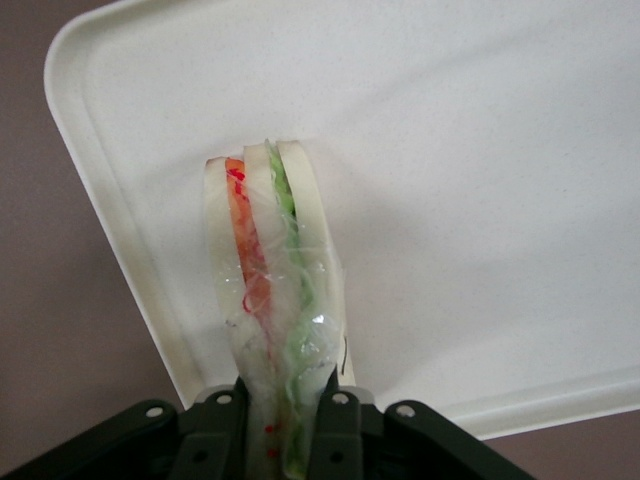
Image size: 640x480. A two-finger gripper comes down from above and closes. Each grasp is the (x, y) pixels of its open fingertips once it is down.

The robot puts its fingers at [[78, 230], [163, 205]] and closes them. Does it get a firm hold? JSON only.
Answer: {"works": true}

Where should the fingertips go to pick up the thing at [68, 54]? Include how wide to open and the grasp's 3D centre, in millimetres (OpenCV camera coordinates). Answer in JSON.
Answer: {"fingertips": [[98, 242], [160, 228]], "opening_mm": 36, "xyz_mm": [-104, -5, 207]}

